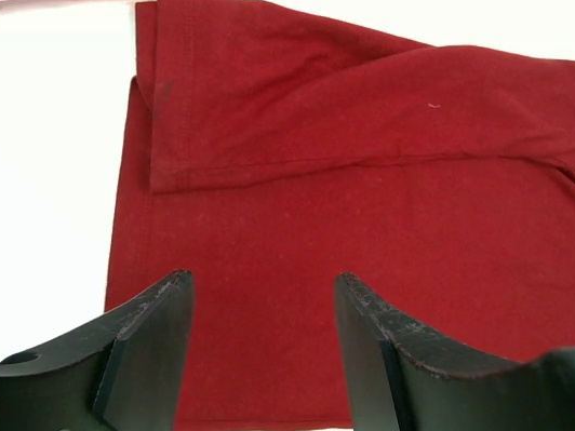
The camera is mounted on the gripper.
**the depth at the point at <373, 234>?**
approx. 0.342 m

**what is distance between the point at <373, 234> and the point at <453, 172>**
approx. 0.096 m

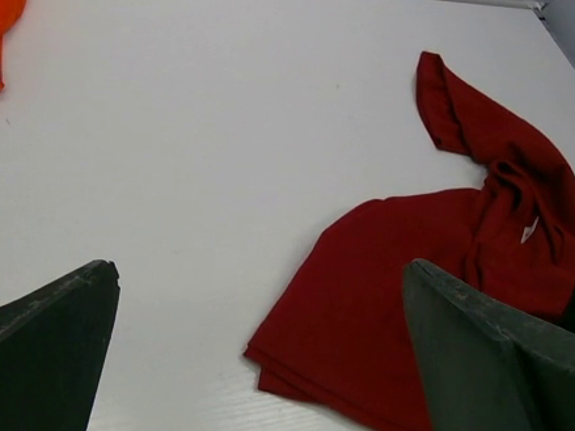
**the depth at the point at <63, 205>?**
approx. 0.437 m

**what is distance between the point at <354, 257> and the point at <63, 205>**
approx. 0.260 m

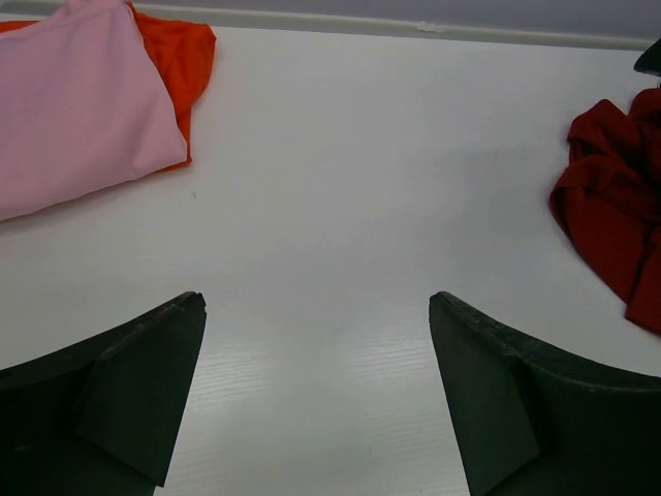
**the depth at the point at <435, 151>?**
approx. 0.487 m

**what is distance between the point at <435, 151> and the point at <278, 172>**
approx. 0.192 m

